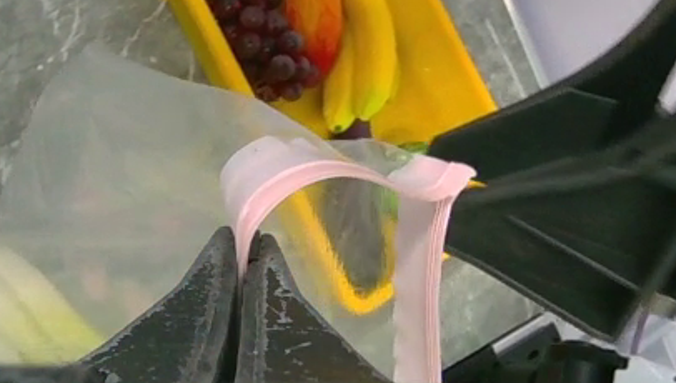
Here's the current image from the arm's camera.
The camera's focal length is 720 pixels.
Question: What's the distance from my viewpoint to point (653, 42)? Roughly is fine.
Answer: About 27 cm.

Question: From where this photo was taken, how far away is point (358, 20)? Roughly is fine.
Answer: About 64 cm.

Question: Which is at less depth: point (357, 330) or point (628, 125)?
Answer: Point (628, 125).

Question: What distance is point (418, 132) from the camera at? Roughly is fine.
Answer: About 72 cm.

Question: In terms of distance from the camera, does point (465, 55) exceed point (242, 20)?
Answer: Yes.

